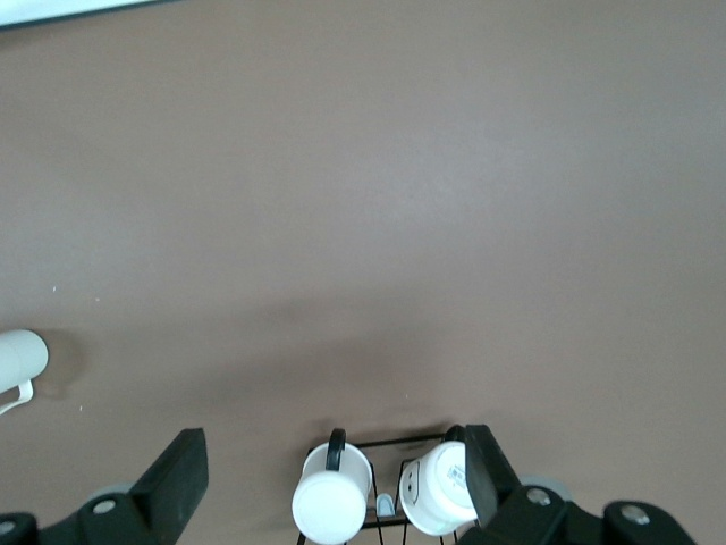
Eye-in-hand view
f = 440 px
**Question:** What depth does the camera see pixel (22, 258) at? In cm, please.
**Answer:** ~64.0 cm

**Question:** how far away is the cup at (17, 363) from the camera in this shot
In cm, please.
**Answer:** ~59.1 cm

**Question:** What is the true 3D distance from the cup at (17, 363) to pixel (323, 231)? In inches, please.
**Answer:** ~17.9 in

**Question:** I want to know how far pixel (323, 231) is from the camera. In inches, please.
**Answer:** ~24.4 in

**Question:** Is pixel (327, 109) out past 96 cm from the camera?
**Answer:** no

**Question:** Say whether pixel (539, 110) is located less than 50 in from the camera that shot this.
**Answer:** yes

